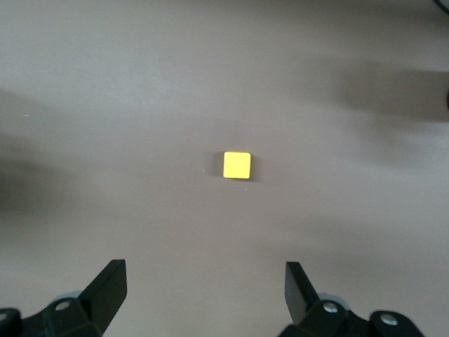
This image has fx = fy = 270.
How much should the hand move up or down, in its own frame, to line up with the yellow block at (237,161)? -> Up by 32 millimeters
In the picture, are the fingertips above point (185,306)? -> Yes
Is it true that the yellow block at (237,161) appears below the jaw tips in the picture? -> No
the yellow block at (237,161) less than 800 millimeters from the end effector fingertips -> Yes
